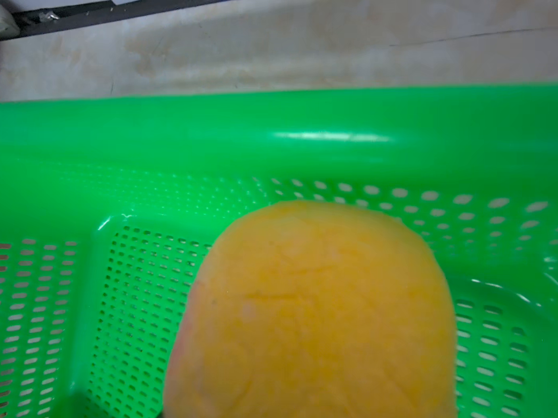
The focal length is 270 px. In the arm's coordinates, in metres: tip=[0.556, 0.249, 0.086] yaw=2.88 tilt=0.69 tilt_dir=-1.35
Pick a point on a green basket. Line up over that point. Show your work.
Green basket: at (82, 199)
Spot straight below the gripper: (335, 343)
Offset right in the picture ≈ -0.168 m
Offset up in the picture ≈ 0.081 m
Picture right, in the arm's axes = (cos(yaw), sin(yaw)) = (cos(2.88), sin(2.88)) = (-0.966, 0.259)
Picture up, in the arm's axes = (-sin(yaw), cos(yaw)) = (-0.259, -0.966)
Move = offset right · picture right + offset up · picture up = -0.168 · (-0.966, 0.259) + 0.081 · (-0.259, -0.966) = (0.141, -0.122) m
Target = tip + move = (0.556, 0.249) + (0.141, -0.122) = (0.697, 0.127) m
Length of the move = √(0.141² + (-0.122)²) = 0.186 m
Already lined up (within 0.02 m)? 0.186 ≥ 0.02, so no
